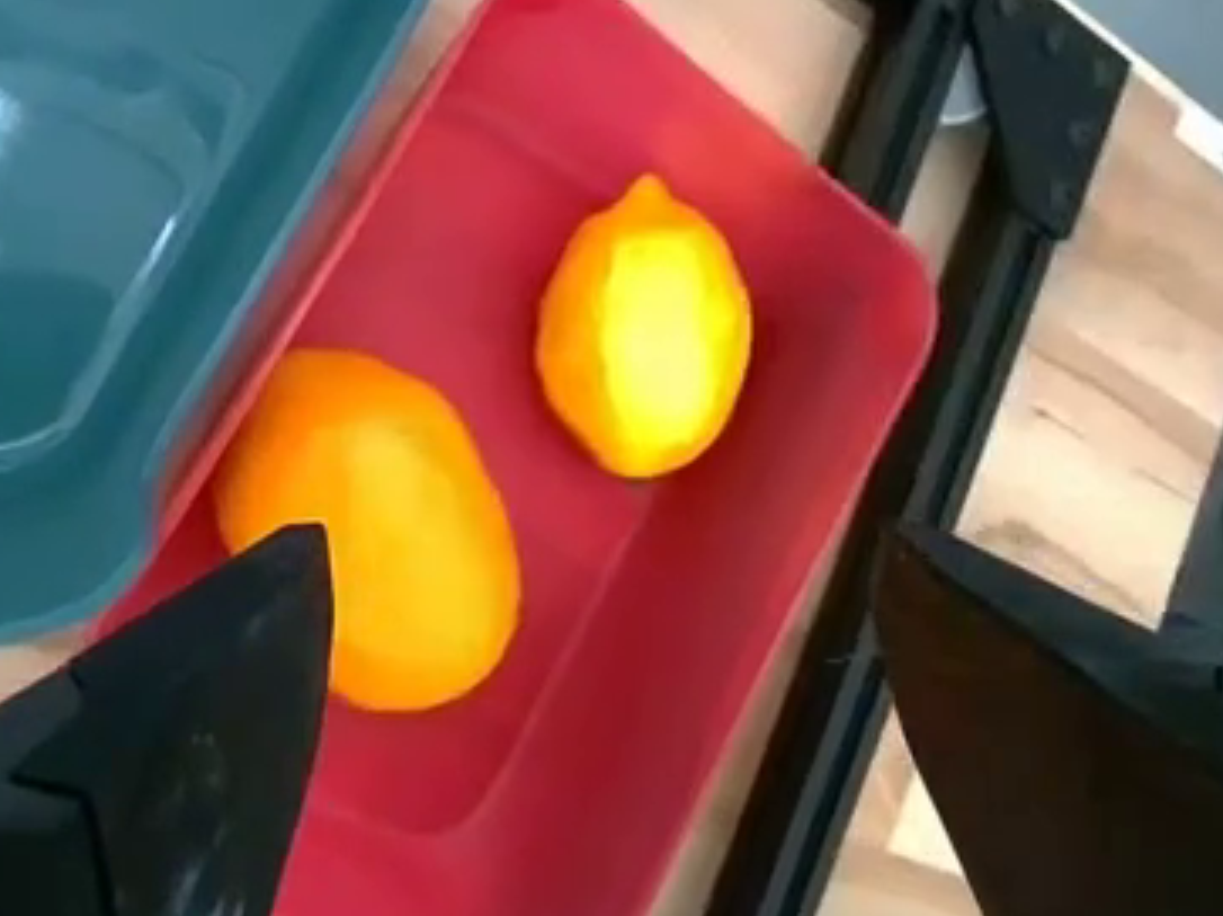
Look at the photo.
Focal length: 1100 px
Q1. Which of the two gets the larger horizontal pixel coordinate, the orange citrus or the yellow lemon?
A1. the yellow lemon

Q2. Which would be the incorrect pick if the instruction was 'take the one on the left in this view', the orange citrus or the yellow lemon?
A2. the yellow lemon

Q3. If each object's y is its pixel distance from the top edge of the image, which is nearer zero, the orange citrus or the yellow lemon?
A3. the yellow lemon

